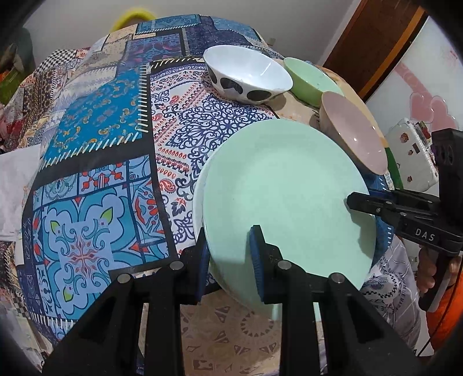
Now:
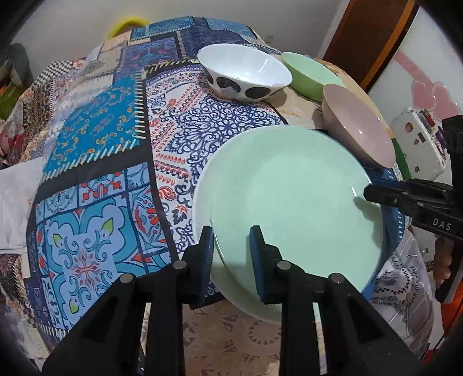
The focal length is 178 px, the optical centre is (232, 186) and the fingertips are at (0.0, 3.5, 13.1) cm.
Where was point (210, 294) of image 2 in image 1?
[205, 284]
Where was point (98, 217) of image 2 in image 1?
[97, 206]
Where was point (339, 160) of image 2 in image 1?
[332, 164]
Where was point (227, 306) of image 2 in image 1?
[221, 296]
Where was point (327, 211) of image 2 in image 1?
[318, 211]
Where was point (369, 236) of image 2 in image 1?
[356, 240]
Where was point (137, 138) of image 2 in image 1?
[140, 131]
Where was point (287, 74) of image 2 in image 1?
[288, 79]
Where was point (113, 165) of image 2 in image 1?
[115, 156]
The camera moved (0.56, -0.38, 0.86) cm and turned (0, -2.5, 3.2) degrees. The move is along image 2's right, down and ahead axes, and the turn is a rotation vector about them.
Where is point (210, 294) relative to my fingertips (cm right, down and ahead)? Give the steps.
Same point in image 1: (205, 284)
Lens distortion: too large to triangulate
Depth by eye ≈ 12.5 cm
Right of the camera ≈ -1.8 cm
Down from the camera ≈ 8.7 cm
Offset = (right, down, depth) - fingertips = (-1.8, 8.7, 12.5) - (0.0, 3.5, 13.1) = (-1.8, 5.2, -0.6) cm
If I closed now, would that point be between the fingertips? no
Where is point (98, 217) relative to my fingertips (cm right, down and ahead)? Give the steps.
Same point in image 1: (97, 206)
Lens distortion: too large to triangulate
Depth by eye ≈ 14.1 cm
Right of the camera ≈ -13.6 cm
Down from the camera ≈ 3.1 cm
Offset = (right, down, depth) - fingertips = (-13.6, 3.1, 14.1) - (0.0, 3.5, 13.1) = (-13.6, -0.4, 1.0) cm
If I closed now, would that point be between the fingertips? no
